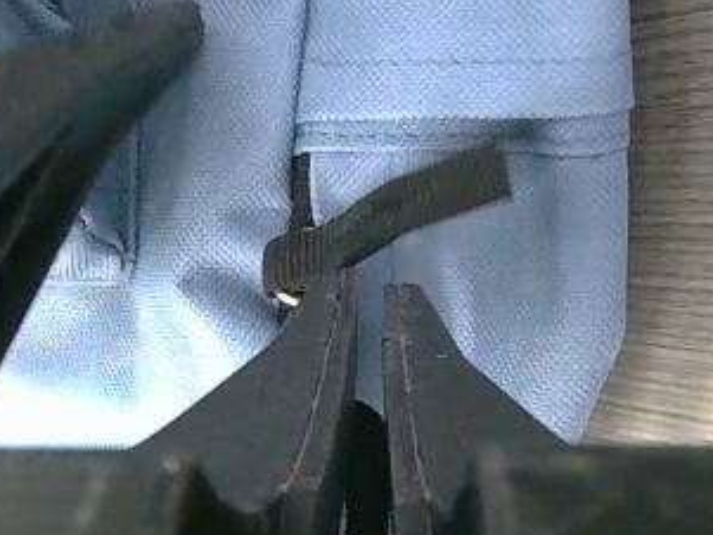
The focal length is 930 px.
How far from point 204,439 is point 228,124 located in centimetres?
8.9

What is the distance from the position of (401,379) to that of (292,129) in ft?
0.232

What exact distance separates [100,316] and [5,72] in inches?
2.97

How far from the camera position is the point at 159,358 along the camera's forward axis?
0.178 m

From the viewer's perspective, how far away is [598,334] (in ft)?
0.494

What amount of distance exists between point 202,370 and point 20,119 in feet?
0.234

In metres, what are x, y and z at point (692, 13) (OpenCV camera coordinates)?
(0.057, -0.043, 0.152)

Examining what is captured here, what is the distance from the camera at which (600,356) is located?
5.99 inches

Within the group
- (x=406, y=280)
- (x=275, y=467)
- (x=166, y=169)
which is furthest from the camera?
(x=166, y=169)

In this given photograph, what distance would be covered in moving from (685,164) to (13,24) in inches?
4.92

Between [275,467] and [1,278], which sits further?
[1,278]

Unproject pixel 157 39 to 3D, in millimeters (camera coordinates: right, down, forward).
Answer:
(-31, -35, 142)

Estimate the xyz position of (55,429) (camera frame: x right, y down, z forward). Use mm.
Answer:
(-63, 34, 199)

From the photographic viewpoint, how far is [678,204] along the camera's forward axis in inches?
6.42

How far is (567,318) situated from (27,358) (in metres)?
0.113

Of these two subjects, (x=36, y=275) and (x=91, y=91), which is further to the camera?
(x=36, y=275)

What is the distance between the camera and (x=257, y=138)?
161 mm

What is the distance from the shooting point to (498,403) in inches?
3.70

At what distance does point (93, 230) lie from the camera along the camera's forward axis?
0.576 feet

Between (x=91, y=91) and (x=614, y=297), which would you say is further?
(x=614, y=297)

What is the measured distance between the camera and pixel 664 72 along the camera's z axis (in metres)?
0.159

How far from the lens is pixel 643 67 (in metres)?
0.161

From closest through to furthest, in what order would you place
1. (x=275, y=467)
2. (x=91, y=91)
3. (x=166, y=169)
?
1. (x=275, y=467)
2. (x=91, y=91)
3. (x=166, y=169)
